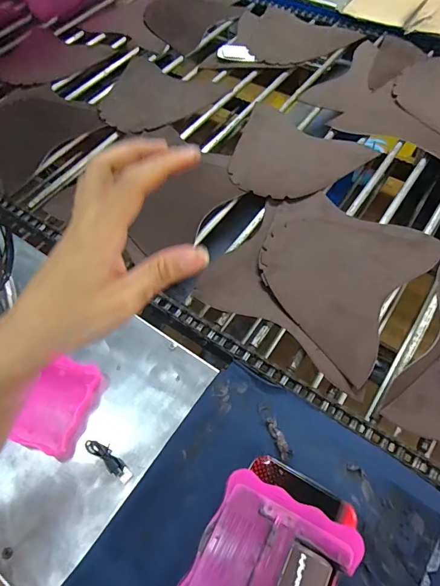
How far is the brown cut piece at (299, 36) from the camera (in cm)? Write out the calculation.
Opposite edges: (243, 13), (349, 45)
Actual size ≈ 25.6 cm
Size in the image = sqrt((349 - 243)^2 + (45 - 13)^2) = 111 px
Focal length ≈ 400 px
Depth = focal length * actual size / size in the image = 400 * 25.6 / 111 = 92.3 cm
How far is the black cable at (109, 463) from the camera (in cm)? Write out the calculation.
Opposite edges: (88, 440), (130, 480)
Actual size ≈ 6.5 cm
Size in the image = sqrt((130 - 88)^2 + (480 - 440)^2) = 58 px
Depth = focal length * actual size / size in the image = 400 * 6.5 / 58 = 44.8 cm
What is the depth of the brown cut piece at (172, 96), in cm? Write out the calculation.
Opposite edges: (100, 115), (231, 86)
Actual size ≈ 27.6 cm
Size in the image = sqrt((231 - 100)^2 + (115 - 86)^2) = 134 px
Depth = focal length * actual size / size in the image = 400 * 27.6 / 134 = 82.4 cm
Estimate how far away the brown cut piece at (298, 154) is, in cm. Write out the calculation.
Opposite edges: (255, 107), (376, 156)
Actual size ≈ 23.2 cm
Size in the image = sqrt((376 - 255)^2 + (156 - 107)^2) = 131 px
Depth = focal length * actual size / size in the image = 400 * 23.2 / 131 = 70.8 cm
